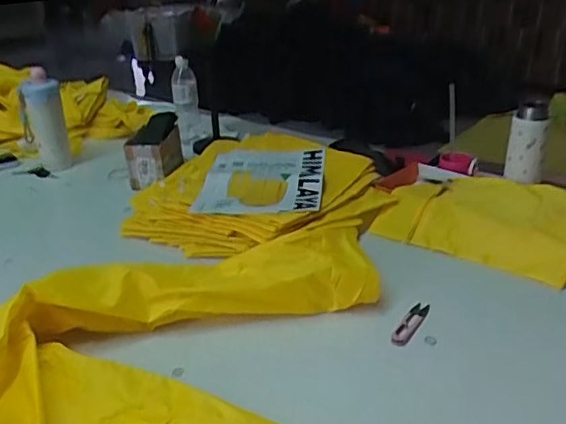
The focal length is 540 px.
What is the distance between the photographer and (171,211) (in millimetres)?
989

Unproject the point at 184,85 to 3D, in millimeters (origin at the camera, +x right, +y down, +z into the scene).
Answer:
(-247, -318, 1351)

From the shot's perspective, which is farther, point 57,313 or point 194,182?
point 194,182

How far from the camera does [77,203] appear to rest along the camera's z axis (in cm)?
119.3

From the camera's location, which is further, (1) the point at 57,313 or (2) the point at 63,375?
(1) the point at 57,313

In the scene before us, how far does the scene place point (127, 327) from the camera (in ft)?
2.383

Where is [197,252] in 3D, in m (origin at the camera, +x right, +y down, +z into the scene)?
(-0.144, 0.069, 0.910)

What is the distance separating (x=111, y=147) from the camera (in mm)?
1454

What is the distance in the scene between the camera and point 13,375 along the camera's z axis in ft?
2.040

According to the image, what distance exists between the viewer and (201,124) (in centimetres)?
141.8

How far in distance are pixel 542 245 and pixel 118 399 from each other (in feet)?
2.177

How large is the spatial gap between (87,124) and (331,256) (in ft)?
3.187

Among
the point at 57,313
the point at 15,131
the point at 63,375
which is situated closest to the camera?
the point at 63,375

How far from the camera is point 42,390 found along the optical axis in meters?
0.614

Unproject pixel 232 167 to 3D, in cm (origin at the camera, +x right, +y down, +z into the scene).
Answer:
(-10.7, -9.5, 115.1)

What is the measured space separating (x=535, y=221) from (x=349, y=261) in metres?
0.357

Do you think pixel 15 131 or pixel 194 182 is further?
pixel 15 131

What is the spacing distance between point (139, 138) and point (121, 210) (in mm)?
162

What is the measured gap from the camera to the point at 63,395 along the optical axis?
2.004ft

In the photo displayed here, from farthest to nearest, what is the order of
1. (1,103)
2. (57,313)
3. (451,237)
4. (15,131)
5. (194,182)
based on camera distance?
(1,103), (15,131), (194,182), (451,237), (57,313)

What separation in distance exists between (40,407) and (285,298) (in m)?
0.322

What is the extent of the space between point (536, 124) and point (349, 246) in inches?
18.99

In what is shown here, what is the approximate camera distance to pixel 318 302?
0.746m
